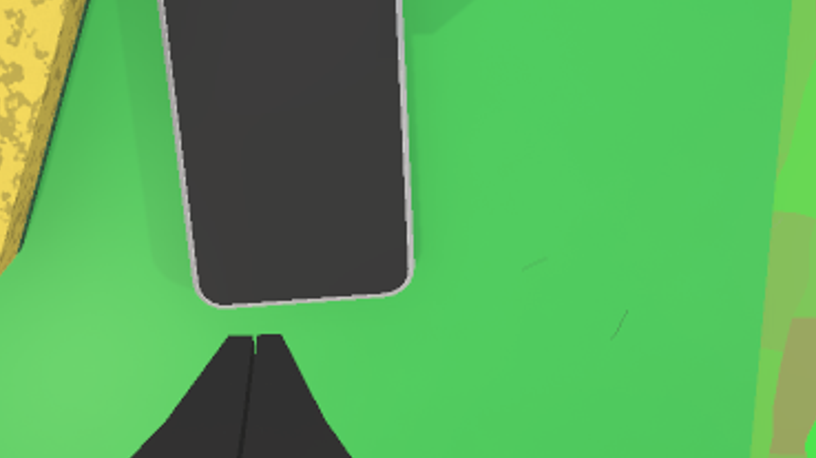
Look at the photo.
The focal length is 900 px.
- Is the spot at (x=494, y=147) located on the left relative to the gripper in this image?
- No
- Is the spot at (x=677, y=313) located on the left relative to the gripper in this image?
- No
- Could you tell me the side and height adjustment to line the gripper up with the phone at (x=284, y=51)?
- 0.5 cm to the right / 5.2 cm up
- vertical offset, wrist-cam image, gripper line to the spot at (x=494, y=147)
- 2.1 cm up
- Along the gripper's pointing direction, how far is the fingertip plane from the phone at (x=284, y=51)?
- 8.8 cm
- Would the hand remain short of the spot at (x=494, y=147) following a 6.6 cm forward move along its axis?
- Yes
